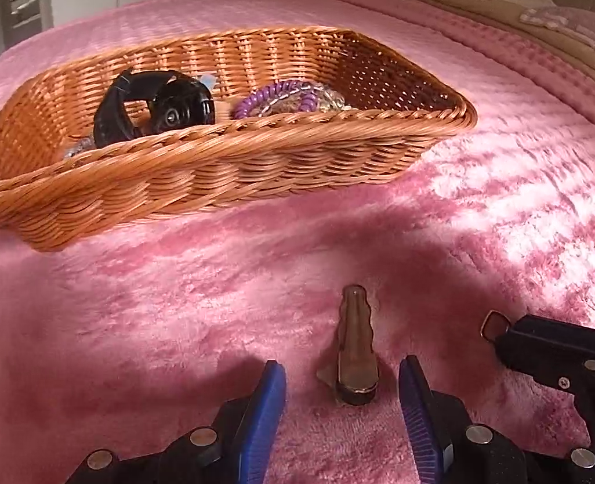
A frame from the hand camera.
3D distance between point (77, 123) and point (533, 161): 40 cm
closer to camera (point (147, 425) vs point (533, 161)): point (147, 425)
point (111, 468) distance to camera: 6 cm
